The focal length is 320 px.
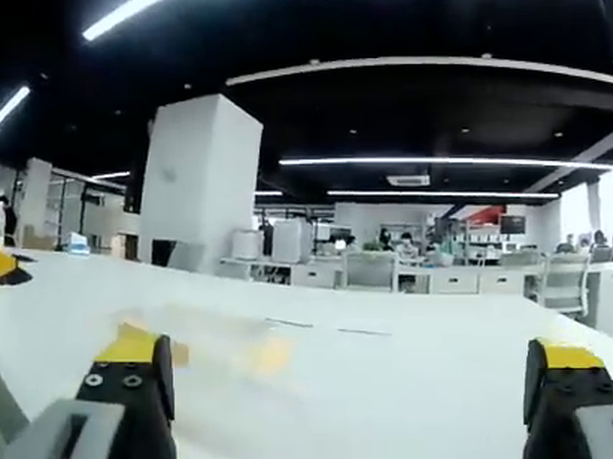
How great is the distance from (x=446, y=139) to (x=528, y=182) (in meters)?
2.209

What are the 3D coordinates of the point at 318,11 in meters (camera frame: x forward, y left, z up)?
(2.220, -0.047, 1.854)

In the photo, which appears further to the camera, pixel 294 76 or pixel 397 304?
pixel 294 76

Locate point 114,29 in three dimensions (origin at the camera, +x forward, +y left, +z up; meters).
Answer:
(2.288, 2.068, 1.960)

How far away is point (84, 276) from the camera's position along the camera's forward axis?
0.939 m

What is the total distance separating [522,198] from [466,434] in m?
6.216

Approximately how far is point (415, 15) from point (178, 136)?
293.1 cm

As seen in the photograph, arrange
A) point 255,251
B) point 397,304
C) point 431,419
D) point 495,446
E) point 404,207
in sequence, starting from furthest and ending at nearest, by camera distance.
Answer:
point 404,207, point 255,251, point 397,304, point 431,419, point 495,446

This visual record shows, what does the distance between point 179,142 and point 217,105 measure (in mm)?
638

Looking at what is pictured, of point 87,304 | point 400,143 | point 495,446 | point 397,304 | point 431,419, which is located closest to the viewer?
point 495,446

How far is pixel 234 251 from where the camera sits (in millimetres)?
3146

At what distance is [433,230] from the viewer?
504.8cm

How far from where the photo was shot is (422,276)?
2648mm

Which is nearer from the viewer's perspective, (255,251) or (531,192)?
(255,251)

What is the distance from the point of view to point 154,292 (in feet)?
2.902

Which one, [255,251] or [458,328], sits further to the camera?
[255,251]

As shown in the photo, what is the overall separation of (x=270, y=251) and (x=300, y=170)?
2597 mm

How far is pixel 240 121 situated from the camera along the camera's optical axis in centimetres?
380.9

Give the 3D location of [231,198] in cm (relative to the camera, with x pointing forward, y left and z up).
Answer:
(365.3, 88.7, 35.1)

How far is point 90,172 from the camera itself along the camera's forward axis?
539.1cm

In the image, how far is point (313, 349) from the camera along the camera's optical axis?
51.6cm

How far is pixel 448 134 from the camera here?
13.602 feet

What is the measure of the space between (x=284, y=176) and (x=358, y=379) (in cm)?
527.8
